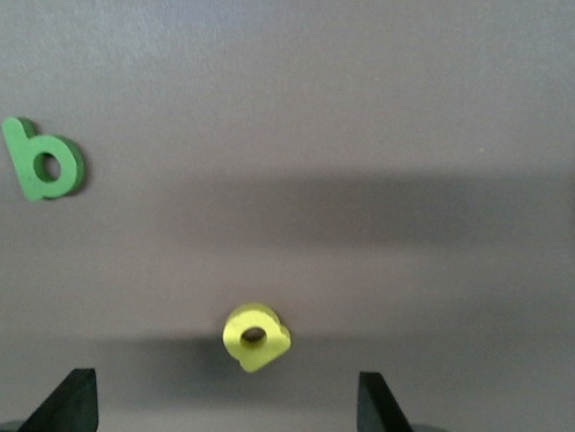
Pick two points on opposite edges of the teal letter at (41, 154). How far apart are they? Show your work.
Physical span ≈ 2.5 cm
Edge pixels: (13, 164), (74, 143)
Span in pixels = sqrt((74 - 13)^2 + (164 - 143)^2) = 65 px
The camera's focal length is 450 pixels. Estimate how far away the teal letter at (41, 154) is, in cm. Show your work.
Distance = focal length * physical span / span in pixels = 450 * 2.5 / 65 = 17.3 cm
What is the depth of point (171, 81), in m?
0.171
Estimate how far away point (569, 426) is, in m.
0.202
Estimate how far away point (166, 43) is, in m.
0.168
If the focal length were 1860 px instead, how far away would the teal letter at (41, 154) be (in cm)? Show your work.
Distance = focal length * physical span / span in pixels = 1860 * 2.5 / 65 = 71.5 cm
